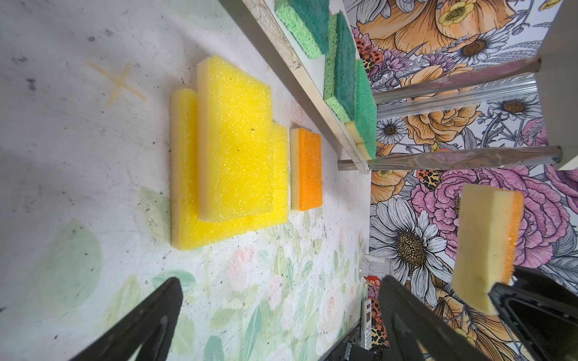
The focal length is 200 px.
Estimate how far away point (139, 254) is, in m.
0.142
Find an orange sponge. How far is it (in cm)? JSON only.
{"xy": [306, 140], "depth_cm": 30.4}
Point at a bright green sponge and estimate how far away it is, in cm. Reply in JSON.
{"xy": [362, 128], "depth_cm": 33.5}
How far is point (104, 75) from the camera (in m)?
0.129
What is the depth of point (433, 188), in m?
0.732
